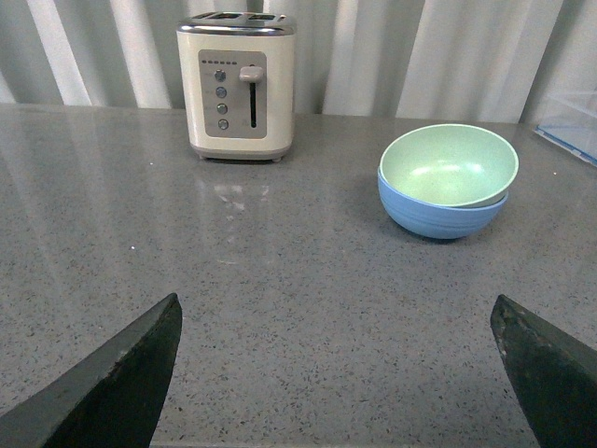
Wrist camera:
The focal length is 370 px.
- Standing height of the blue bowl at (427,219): 2.0 inches
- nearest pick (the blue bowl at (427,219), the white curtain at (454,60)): The blue bowl
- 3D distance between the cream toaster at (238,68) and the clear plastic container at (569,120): 23.9 inches
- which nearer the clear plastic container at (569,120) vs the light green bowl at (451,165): The light green bowl
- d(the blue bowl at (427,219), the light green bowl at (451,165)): 4.6 inches
